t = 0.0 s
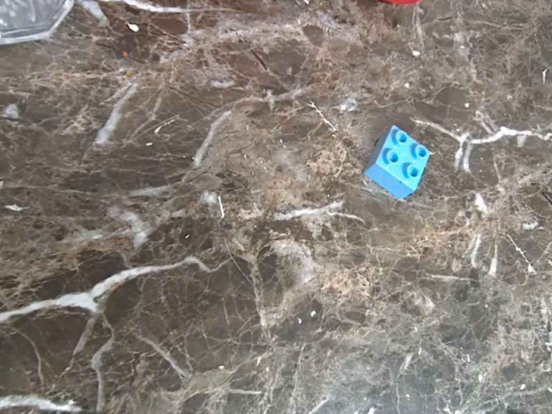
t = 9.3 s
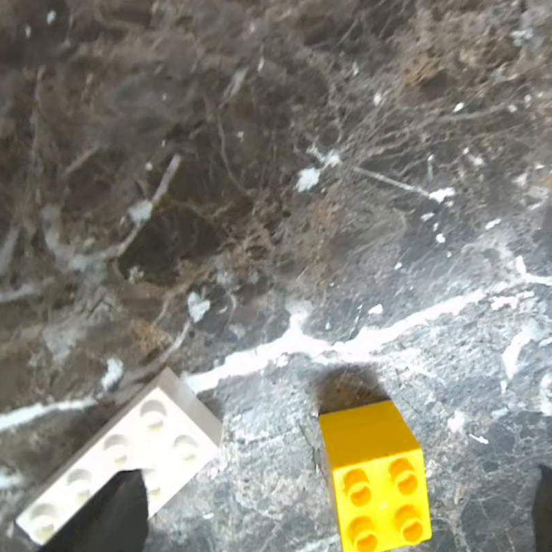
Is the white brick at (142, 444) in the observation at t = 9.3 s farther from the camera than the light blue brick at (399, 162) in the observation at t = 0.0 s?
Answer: no
